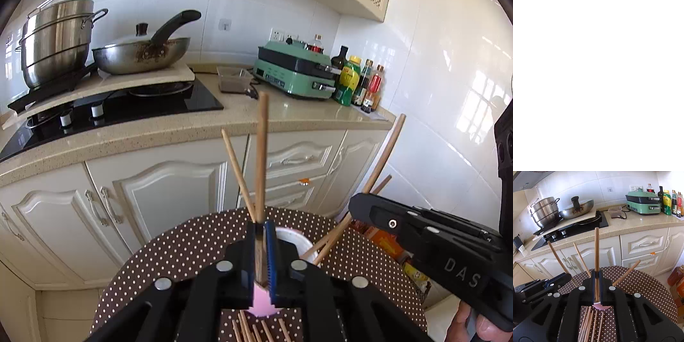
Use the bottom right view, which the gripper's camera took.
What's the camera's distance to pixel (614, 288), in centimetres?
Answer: approx. 7.7cm
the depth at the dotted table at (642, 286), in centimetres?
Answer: approx. 25.5cm
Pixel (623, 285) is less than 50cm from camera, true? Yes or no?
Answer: yes
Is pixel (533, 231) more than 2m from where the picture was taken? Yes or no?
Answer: no
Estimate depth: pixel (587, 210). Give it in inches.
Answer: approx. 20.7in
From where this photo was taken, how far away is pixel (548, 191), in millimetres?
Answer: approx. 597mm
